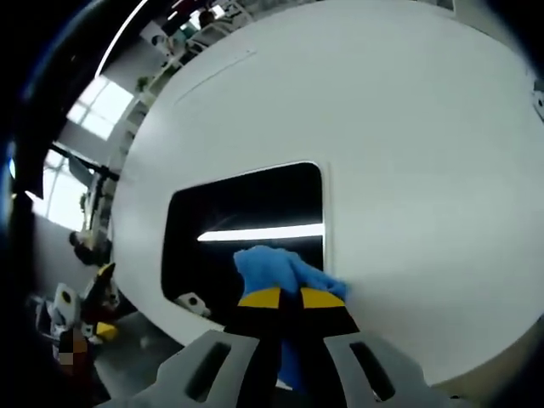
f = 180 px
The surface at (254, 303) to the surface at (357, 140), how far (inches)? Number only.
6.1

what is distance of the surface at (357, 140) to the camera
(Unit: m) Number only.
0.149

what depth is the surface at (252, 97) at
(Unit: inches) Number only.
9.4

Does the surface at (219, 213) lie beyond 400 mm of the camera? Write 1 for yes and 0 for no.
0

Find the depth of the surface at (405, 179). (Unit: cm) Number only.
12.2

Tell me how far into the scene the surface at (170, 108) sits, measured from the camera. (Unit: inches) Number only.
17.2

